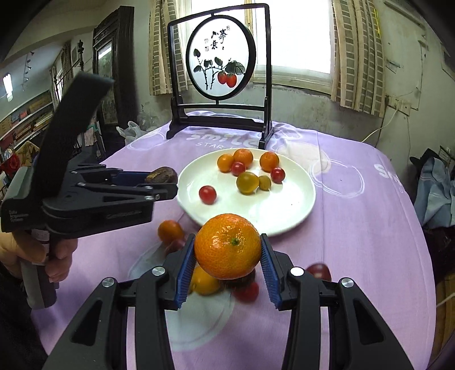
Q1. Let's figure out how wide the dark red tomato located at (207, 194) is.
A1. about 3.0 cm

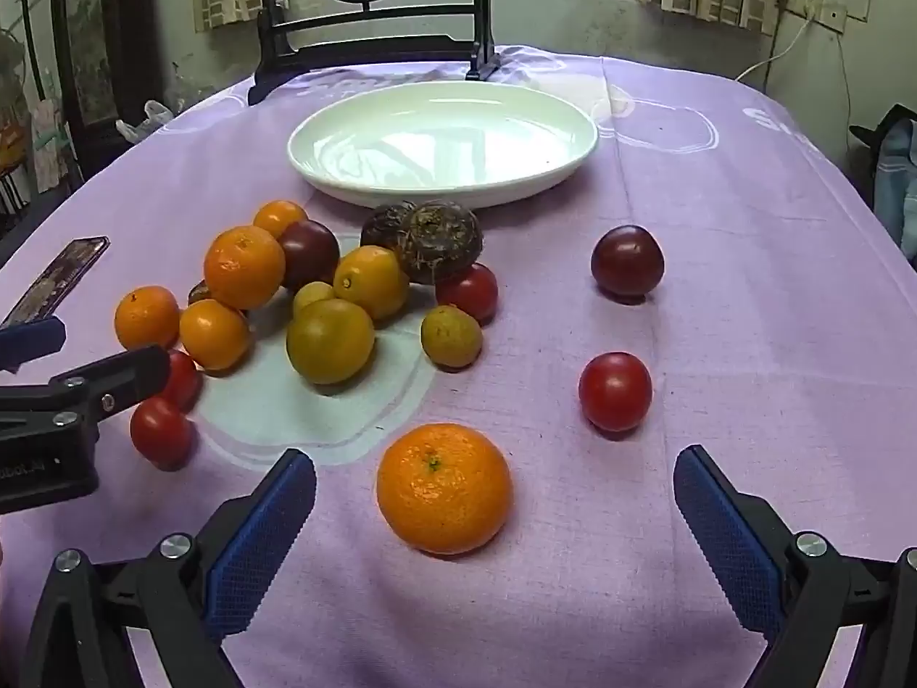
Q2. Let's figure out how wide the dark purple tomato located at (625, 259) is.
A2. about 3.9 cm

